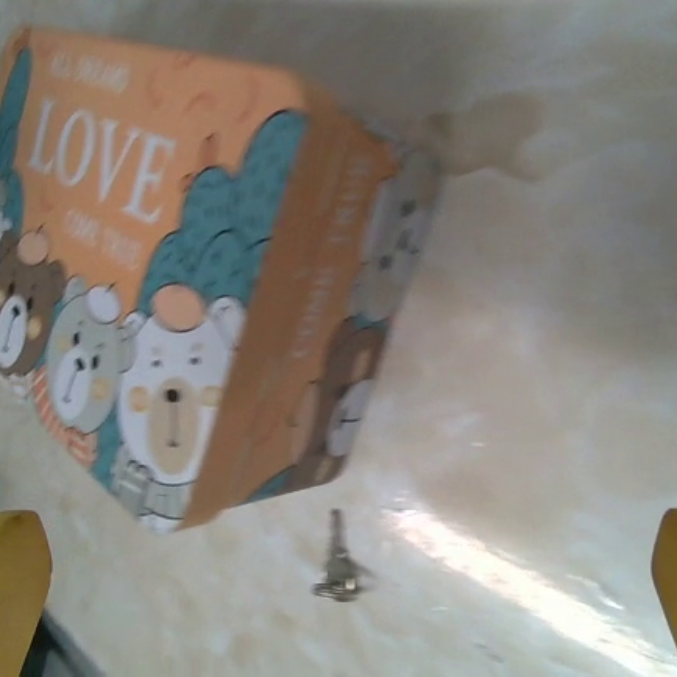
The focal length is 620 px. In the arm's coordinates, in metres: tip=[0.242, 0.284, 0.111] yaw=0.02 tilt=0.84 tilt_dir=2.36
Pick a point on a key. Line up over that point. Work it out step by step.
Key: pixel (337, 568)
Going straight down, the gripper lands at: (569, 465)
Offset right in the picture: about -0.083 m
Offset up in the picture: about -0.042 m
Picture right, in the arm's axes = (cos(yaw), sin(yaw)) = (cos(0.02), sin(0.02)) = (1.000, 0.020)
Picture up, in the arm's axes = (-sin(yaw), cos(yaw)) = (-0.020, 1.000)
Move = offset right * picture right + offset up * picture up = -0.083 * (1.000, 0.020) + (-0.042) * (-0.020, 1.000) = (-0.082, -0.044) m
Target = tip + move = (0.242, 0.284) + (-0.082, -0.044) = (0.160, 0.240) m
Length of the move = sqrt((-0.082)^2 + (-0.044)^2) = 0.093 m
Lined up already (within 0.02 m)? 0.093 >= 0.02, so no
